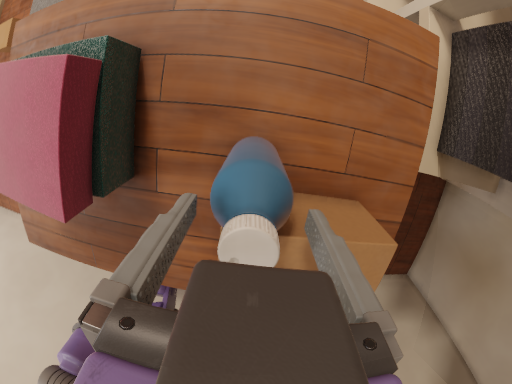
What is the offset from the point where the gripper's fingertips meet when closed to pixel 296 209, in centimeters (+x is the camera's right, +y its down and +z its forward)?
(5.3, 0.7, 11.7)

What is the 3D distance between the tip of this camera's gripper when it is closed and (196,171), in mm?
191

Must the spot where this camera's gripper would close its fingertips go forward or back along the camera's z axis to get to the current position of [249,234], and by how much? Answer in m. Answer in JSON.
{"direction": "back", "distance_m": 0.051}

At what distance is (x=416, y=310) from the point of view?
1017 millimetres

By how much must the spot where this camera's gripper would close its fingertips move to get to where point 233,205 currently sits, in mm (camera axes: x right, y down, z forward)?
(-12, -6, -16)

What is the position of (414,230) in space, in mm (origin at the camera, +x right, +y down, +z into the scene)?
(1003, 244, 1224)

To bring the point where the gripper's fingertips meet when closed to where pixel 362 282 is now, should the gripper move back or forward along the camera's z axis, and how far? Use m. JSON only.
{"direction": "back", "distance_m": 0.076}

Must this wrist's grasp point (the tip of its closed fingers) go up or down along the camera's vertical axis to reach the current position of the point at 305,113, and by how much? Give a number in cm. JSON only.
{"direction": "up", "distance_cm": 12.2}

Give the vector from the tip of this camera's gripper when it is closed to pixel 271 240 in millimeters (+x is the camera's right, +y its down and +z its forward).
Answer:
(11, 11, -50)

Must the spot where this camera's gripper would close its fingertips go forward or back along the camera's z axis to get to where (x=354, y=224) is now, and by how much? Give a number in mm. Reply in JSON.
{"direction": "forward", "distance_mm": 97}

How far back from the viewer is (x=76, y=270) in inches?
37.76

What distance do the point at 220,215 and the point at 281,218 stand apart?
0.145 feet

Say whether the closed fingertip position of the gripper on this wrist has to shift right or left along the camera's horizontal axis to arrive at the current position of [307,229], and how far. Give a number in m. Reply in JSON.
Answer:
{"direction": "right", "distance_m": 0.039}

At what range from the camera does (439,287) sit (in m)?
1.007

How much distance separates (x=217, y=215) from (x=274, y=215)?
0.046 metres

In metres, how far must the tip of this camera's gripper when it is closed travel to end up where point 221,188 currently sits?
0.028

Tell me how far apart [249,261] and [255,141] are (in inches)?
6.81

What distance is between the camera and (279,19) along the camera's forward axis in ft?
0.836

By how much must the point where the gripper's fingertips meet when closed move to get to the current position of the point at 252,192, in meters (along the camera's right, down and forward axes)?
(0.000, -0.014, -0.013)

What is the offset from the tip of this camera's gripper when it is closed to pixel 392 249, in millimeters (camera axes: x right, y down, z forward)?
(159, 51, 61)
